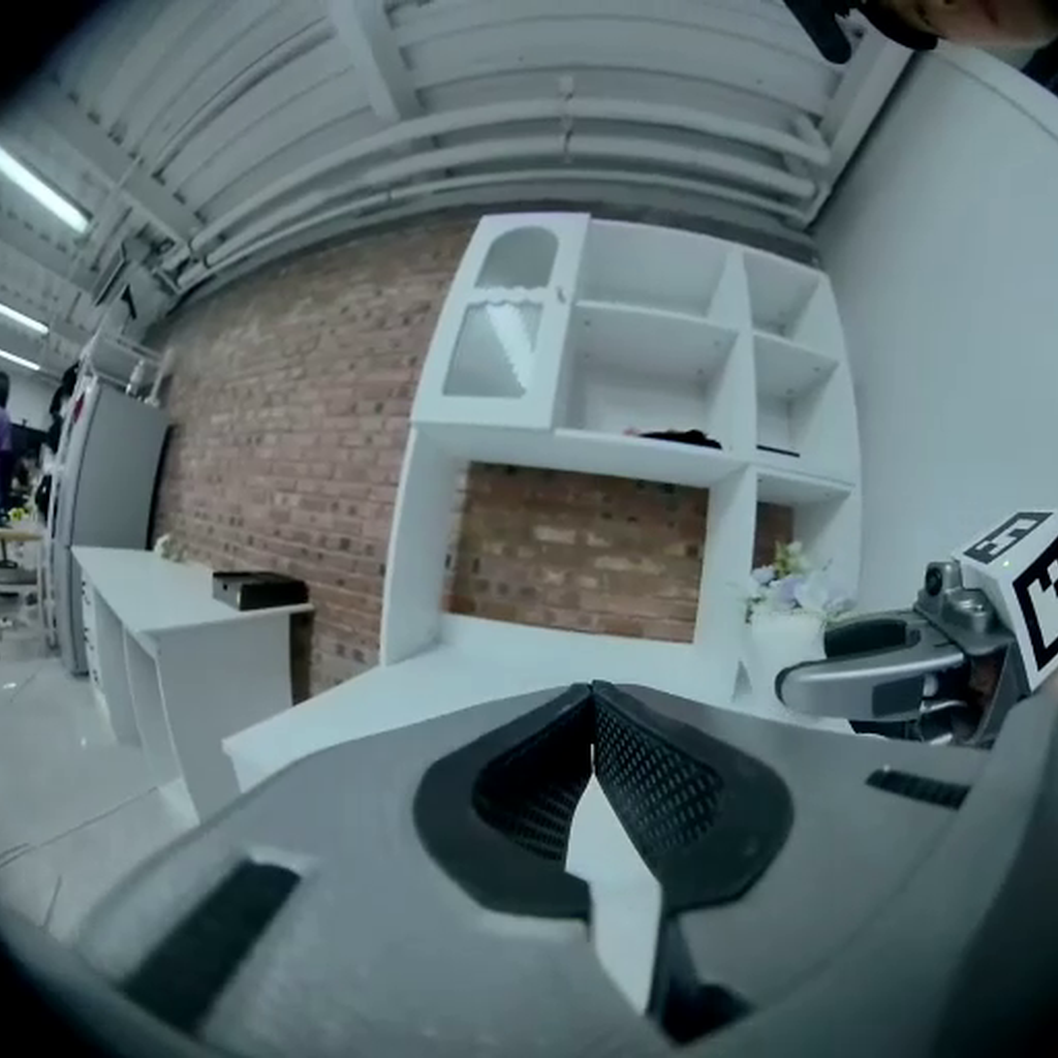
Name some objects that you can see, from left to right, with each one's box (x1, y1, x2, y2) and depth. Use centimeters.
1. white desk: [223, 616, 851, 791], 66.2 cm
2. white shelf cabinet: [227, 215, 862, 785], 56.9 cm

